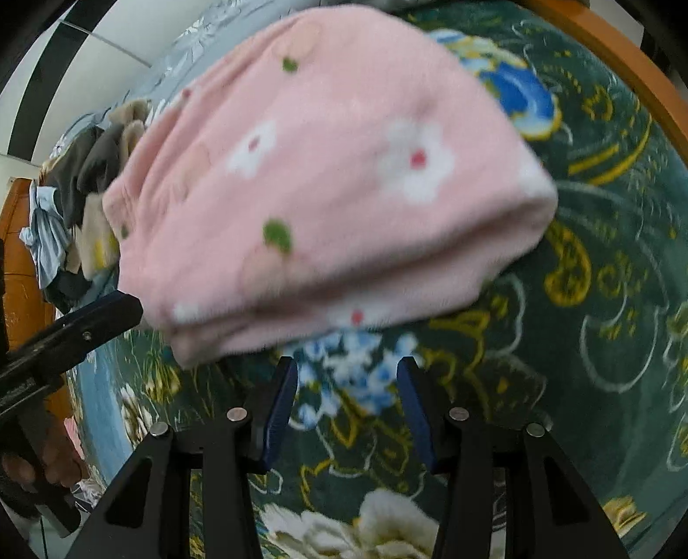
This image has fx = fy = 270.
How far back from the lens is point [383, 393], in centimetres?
14.5

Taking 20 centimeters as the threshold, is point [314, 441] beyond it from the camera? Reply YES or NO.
NO

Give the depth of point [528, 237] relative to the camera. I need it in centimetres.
10.6

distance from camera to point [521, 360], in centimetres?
11.6

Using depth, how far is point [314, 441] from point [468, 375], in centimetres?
10.9

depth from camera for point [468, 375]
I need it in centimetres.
12.7

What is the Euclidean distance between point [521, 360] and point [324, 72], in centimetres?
18.2

